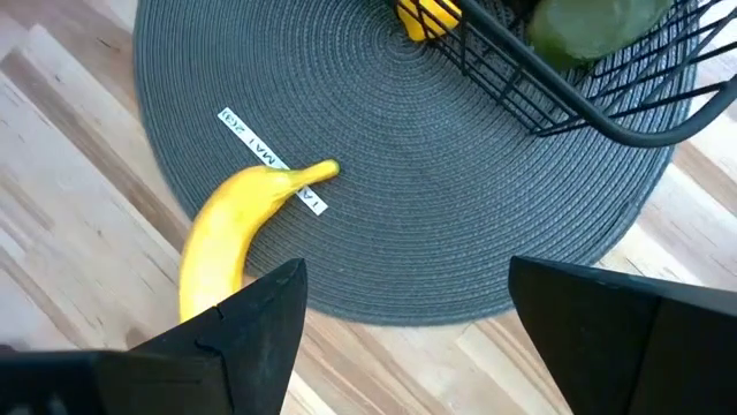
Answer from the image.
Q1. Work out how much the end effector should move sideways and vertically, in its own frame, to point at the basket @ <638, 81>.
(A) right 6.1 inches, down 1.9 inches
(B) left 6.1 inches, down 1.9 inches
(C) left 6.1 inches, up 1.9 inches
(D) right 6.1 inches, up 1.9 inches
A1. (D) right 6.1 inches, up 1.9 inches

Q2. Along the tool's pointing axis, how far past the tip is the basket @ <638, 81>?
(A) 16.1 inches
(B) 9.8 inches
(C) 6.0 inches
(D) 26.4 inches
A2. (C) 6.0 inches

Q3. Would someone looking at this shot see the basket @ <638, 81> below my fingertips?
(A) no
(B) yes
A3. (A) no

